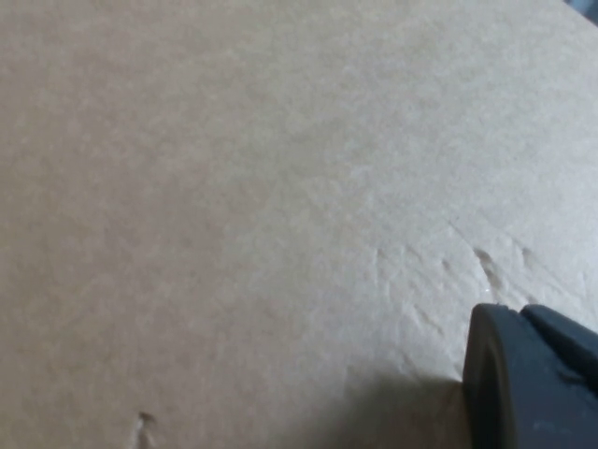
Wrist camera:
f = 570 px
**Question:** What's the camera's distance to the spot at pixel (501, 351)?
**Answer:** roughly 3.8 in

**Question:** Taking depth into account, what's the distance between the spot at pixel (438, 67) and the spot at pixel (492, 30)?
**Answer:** roughly 1.7 in

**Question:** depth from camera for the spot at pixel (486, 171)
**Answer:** roughly 7.0 in

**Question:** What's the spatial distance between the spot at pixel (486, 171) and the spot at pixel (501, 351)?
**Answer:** roughly 3.7 in

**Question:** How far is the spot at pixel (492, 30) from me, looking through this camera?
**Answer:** roughly 9.0 in

